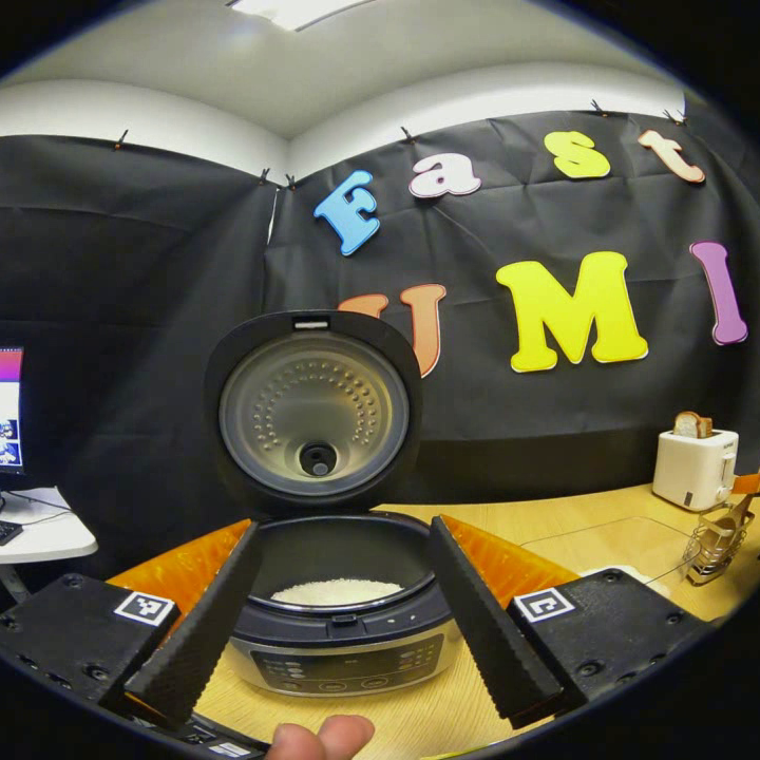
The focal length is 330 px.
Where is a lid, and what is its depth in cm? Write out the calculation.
Position in the image: (312, 394)
Opposite edges: (207, 417), (419, 409)
Span in pixels = sqrt((419 - 207)^2 + (417 - 409)^2) = 212 px
Physical span: about 20.2 cm
Depth = focal length * physical span / span in pixels = 330 * 20.2 / 212 = 31.4 cm
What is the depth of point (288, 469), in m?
0.326
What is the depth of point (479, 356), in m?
0.720
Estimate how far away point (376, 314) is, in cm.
87.6
